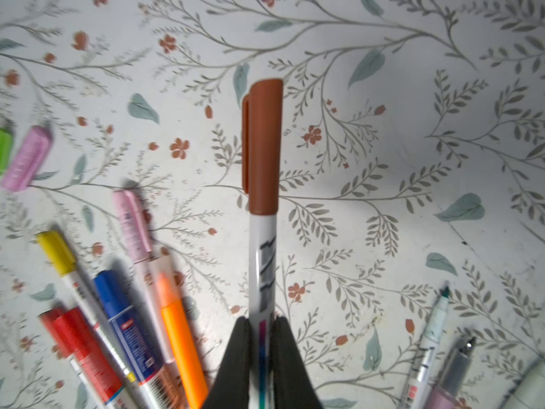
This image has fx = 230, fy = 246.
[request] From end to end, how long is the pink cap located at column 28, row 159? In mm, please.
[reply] 59
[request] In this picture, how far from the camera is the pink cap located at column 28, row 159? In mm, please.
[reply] 197
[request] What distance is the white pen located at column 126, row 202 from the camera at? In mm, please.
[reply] 183
